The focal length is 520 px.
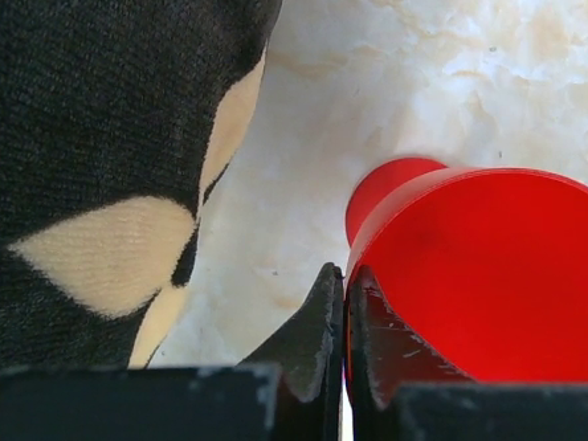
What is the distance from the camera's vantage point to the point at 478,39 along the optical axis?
0.904 ft

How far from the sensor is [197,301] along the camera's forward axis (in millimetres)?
295

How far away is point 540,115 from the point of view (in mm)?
281

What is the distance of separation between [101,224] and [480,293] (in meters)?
0.125

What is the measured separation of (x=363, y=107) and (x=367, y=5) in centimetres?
5.4

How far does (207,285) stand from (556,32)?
0.242 m

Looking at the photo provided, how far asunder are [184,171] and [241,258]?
12.6 cm

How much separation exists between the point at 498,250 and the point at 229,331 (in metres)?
0.172

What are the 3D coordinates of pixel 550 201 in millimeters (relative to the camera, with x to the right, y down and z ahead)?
(76, -5, 147)

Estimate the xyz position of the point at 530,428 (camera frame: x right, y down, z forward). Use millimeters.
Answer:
(15, 13, 31)

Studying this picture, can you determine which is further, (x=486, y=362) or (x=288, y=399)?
(x=486, y=362)

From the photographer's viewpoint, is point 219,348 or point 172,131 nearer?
point 172,131

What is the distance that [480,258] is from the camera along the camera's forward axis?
178 millimetres

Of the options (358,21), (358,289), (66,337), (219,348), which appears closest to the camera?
(358,289)

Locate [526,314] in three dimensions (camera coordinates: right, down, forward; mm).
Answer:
(78, 32, 168)

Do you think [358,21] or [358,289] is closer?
[358,289]

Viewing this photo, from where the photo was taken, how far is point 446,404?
0.032 metres

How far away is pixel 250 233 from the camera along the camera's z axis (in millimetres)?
290

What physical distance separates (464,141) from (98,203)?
0.687ft

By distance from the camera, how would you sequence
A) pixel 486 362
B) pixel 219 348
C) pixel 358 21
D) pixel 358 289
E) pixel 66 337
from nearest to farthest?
pixel 358 289 < pixel 66 337 < pixel 486 362 < pixel 358 21 < pixel 219 348

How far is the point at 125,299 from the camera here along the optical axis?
170mm

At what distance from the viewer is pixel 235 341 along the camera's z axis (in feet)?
0.979

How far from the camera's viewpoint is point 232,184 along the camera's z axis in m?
0.287
